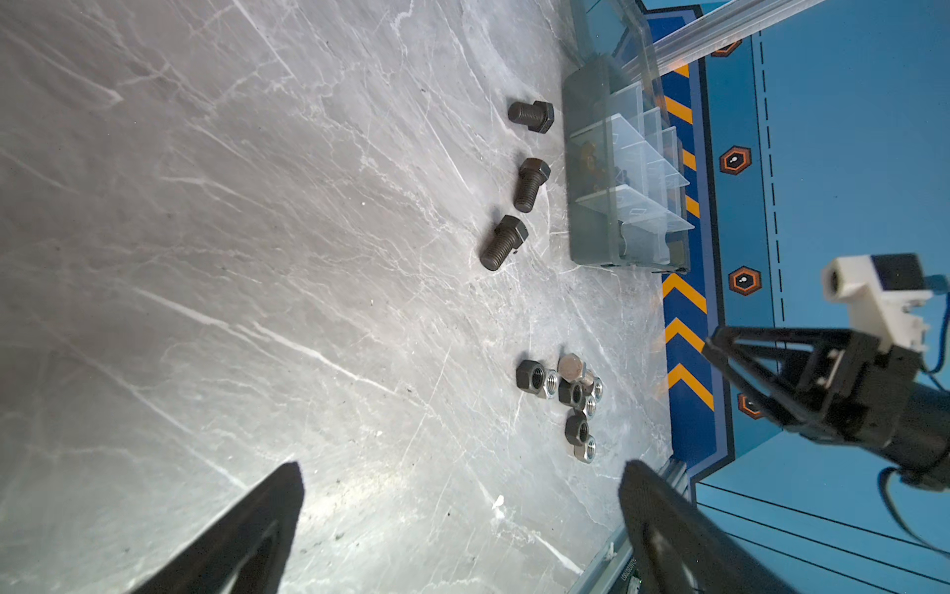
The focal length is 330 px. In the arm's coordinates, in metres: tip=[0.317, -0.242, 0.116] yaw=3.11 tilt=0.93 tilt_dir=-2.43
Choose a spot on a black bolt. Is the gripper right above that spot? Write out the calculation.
Black bolt: pixel (509, 231)
Spot straight below the gripper: (315, 417)
Error right in the image ≈ 0.133 m
Error up in the image ≈ 0.110 m
Image right, in the arm's axes = (cos(yaw), sin(yaw)) = (cos(3.11), sin(3.11)) = (-1.000, 0.032)
Image up, in the arm's axes = (-sin(yaw), cos(yaw)) = (-0.032, -1.000)
Move = error right * image right + error up * image up = 0.133 * (-1.000, 0.032) + 0.110 * (-0.032, -1.000) = (-0.137, -0.106) m
Target = tip + move = (0.317, -0.242) + (-0.137, -0.106) = (0.180, -0.348) m
Length of the move = sqrt((-0.137)^2 + (-0.106)^2) = 0.173 m
Lined up (within 0.02 m)? 0.173 >= 0.02, so no
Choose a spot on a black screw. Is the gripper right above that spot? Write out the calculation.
Black screw: pixel (536, 116)
Spot straight below the gripper: (315, 417)
Error right in the image ≈ 0.172 m
Error up in the image ≈ 0.216 m
Image right, in the arm's axes = (cos(yaw), sin(yaw)) = (cos(3.11), sin(3.11)) = (-1.000, 0.032)
Image up, in the arm's axes = (-sin(yaw), cos(yaw)) = (-0.032, -1.000)
Move = error right * image right + error up * image up = 0.172 * (-1.000, 0.032) + 0.216 * (-0.032, -1.000) = (-0.179, -0.210) m
Target = tip + move = (0.317, -0.242) + (-0.179, -0.210) = (0.138, -0.452) m
Length of the move = sqrt((-0.179)^2 + (-0.210)^2) = 0.276 m
Lined up (within 0.02 m)? 0.276 >= 0.02, so no
